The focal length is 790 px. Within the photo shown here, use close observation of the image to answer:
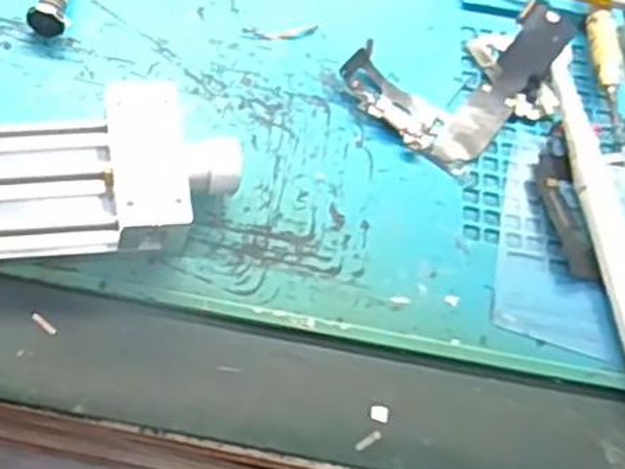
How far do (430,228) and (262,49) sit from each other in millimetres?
101

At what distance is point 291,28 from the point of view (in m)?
0.35

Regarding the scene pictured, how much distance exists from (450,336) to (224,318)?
8.3cm

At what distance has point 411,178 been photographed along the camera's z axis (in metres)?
0.34

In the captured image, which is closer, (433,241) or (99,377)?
(99,377)

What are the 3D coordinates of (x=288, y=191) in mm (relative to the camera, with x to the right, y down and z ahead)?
(-11, -17, 322)

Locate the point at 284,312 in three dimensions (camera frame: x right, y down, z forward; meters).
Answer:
(-0.012, 0.028, 0.303)

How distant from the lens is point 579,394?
322 millimetres

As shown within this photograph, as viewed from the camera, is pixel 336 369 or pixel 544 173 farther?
pixel 544 173

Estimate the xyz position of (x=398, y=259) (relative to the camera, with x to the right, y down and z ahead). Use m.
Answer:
(0.030, 0.009, 0.323)

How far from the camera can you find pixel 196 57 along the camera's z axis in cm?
33.4

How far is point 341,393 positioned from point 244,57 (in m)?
0.14

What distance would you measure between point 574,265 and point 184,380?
15.6 cm

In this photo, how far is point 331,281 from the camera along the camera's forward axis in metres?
0.31

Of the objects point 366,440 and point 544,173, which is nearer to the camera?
point 366,440

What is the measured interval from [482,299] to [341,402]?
0.222 ft

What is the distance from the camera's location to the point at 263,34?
34.6cm

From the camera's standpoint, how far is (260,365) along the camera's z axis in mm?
295

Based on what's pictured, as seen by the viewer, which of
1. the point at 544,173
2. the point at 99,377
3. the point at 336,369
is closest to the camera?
the point at 99,377

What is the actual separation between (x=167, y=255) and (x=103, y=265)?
25 mm

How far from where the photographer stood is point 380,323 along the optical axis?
312 millimetres

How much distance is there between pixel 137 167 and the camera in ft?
0.90

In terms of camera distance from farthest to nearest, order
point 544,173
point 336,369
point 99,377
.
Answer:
point 544,173
point 336,369
point 99,377
